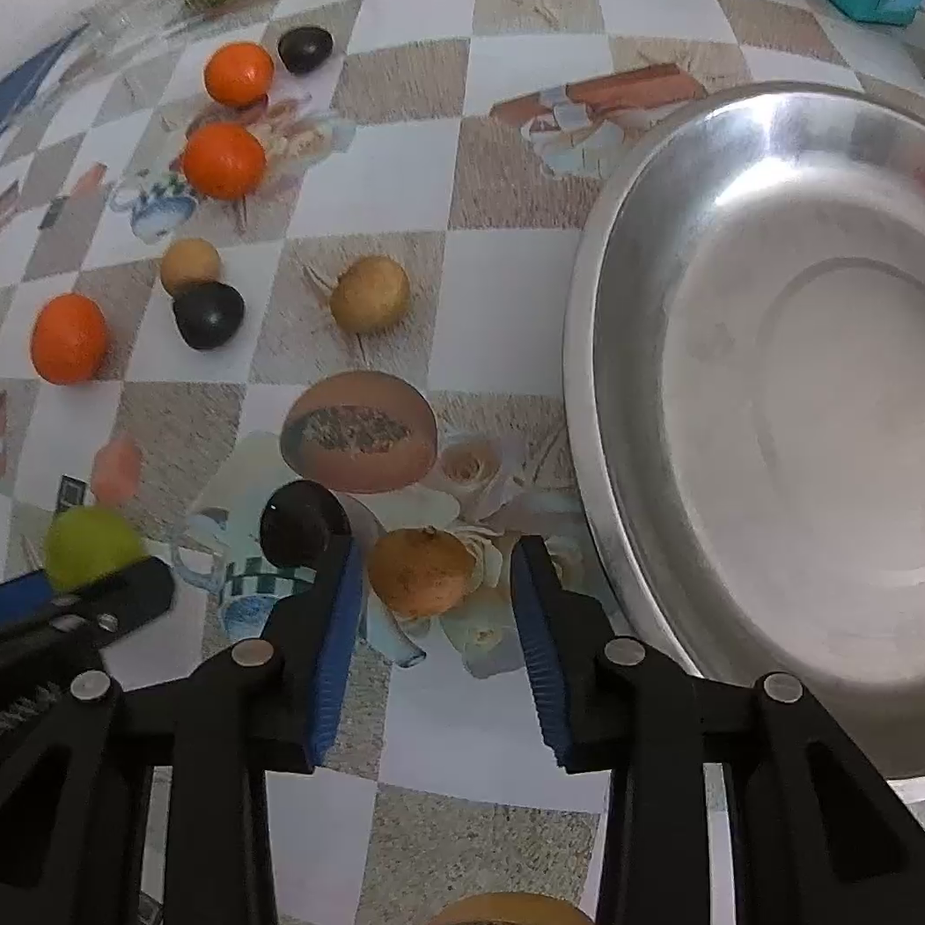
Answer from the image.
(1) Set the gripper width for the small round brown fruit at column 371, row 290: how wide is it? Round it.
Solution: around 3 centimetres
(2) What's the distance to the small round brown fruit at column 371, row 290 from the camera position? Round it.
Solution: around 17 centimetres
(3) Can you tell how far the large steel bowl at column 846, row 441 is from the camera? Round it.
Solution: around 13 centimetres
